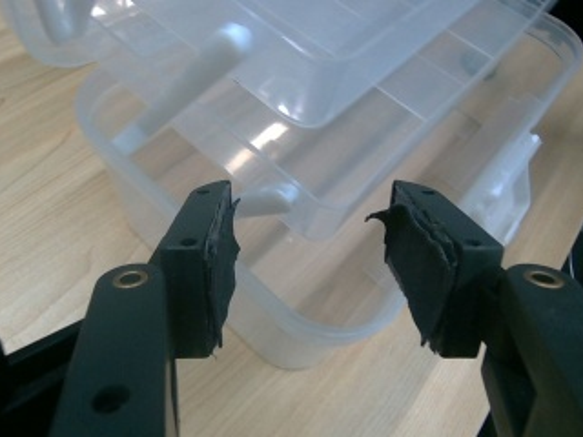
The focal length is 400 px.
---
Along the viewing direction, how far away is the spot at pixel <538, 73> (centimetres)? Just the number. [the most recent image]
45.0
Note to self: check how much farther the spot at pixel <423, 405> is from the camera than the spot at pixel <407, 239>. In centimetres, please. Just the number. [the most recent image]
14.7
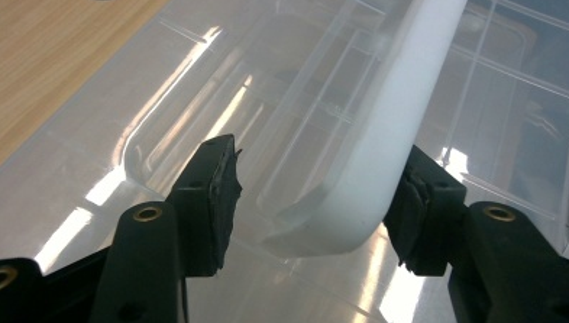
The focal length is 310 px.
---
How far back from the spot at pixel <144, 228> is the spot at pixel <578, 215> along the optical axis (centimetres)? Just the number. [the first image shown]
10.0
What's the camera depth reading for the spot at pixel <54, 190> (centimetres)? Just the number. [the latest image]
27.1
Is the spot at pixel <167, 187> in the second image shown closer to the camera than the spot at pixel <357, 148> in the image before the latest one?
Yep.
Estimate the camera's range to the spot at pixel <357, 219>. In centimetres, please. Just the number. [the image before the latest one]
30.5
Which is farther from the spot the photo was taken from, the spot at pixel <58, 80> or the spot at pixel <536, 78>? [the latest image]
spot at pixel <536, 78>
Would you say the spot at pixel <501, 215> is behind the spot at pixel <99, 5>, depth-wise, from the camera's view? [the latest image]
Nope.
